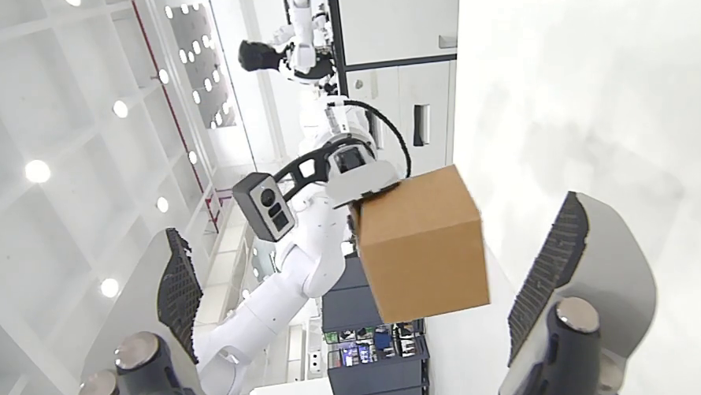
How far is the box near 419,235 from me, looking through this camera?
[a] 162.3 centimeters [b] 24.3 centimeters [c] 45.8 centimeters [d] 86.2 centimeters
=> [b]
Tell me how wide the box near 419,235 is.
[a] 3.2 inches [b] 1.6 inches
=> [a]
